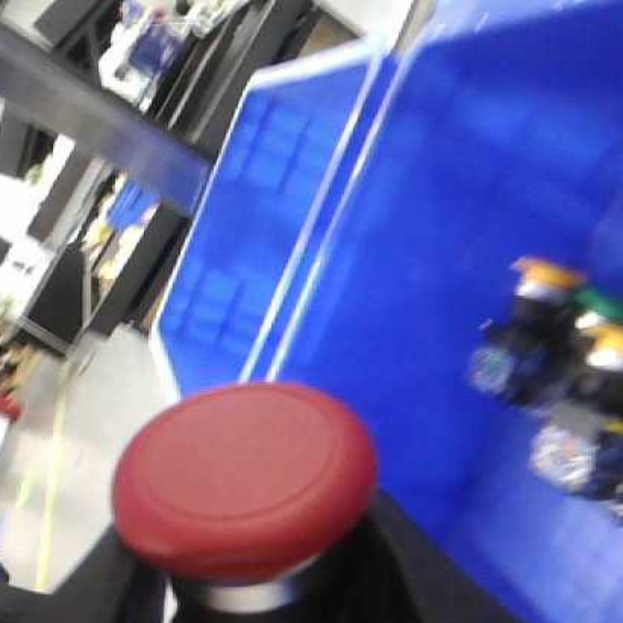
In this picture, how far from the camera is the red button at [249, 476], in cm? 9.2 cm
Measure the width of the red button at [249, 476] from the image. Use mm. 33 mm
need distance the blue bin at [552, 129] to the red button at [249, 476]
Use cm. 41.4 cm
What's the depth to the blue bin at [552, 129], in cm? 43.8 cm
